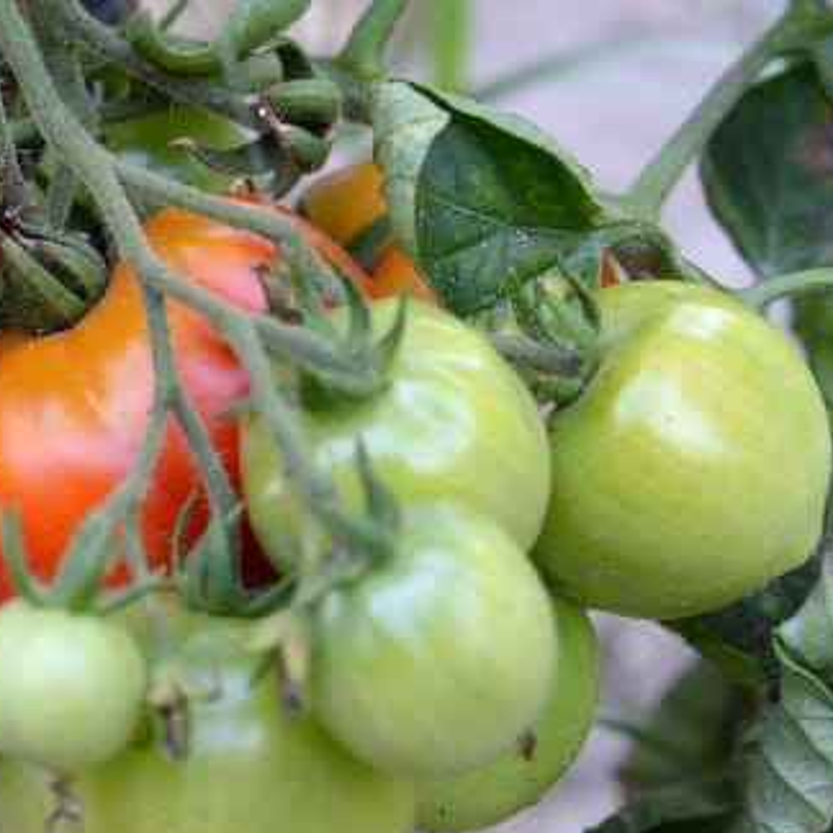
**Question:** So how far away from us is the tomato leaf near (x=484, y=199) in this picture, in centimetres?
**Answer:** Its depth is about 50.5cm.

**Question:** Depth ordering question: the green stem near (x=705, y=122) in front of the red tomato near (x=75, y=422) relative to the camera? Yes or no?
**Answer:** no

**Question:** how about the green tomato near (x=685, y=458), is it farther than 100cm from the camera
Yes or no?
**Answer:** no

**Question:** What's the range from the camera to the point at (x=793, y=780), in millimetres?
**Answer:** Its depth is about 503mm.

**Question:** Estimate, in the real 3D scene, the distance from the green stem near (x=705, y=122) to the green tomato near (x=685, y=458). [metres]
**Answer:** roughly 0.158m

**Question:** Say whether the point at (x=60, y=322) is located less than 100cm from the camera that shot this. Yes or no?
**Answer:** yes

